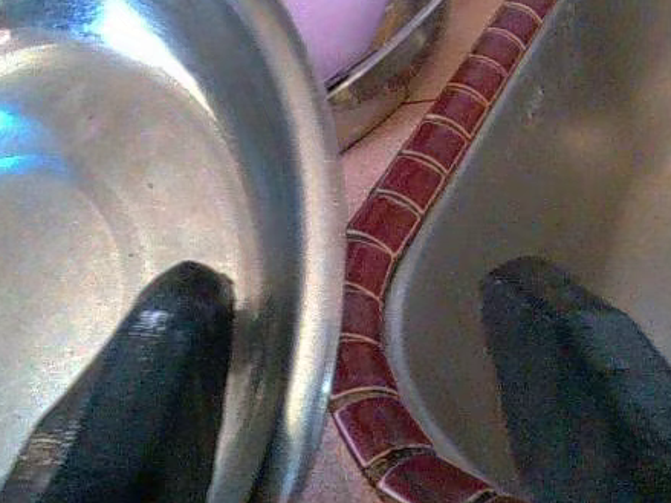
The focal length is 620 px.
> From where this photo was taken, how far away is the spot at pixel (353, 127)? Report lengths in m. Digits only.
0.225
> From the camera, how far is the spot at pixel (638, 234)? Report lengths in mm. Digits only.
311
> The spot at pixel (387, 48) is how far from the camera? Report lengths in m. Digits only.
0.203
